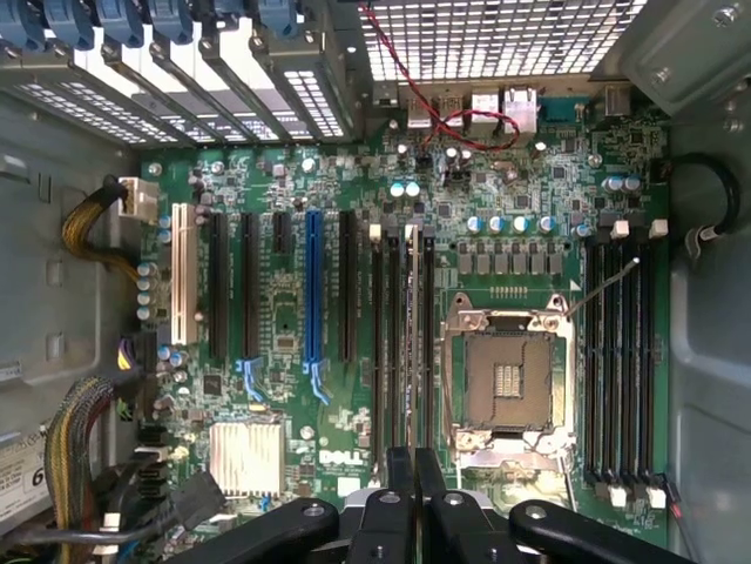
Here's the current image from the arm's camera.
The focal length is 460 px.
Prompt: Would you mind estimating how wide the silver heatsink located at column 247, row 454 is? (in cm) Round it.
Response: 5 cm.

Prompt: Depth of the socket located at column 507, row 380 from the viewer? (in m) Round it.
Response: 0.27 m.

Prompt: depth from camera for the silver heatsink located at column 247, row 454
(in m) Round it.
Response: 0.28 m.

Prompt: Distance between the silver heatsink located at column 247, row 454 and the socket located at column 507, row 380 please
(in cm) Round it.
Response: 16 cm.

